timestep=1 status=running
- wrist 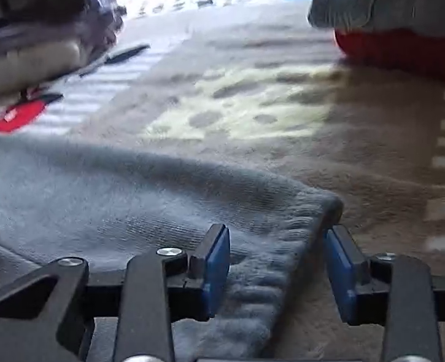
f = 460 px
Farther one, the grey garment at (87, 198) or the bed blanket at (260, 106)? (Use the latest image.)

the bed blanket

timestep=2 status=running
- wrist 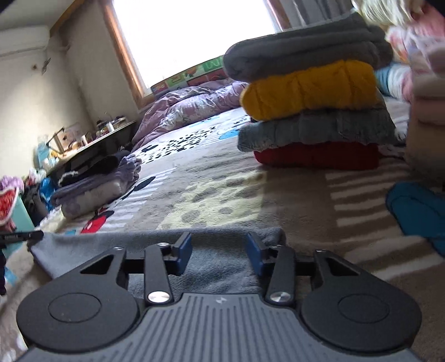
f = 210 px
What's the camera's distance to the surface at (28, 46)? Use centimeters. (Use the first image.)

54.3 centimetres

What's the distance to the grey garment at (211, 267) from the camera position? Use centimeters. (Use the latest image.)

14.6 centimetres

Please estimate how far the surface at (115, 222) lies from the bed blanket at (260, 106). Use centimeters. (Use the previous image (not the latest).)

16.0 centimetres

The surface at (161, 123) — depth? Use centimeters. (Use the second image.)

140.3 centimetres

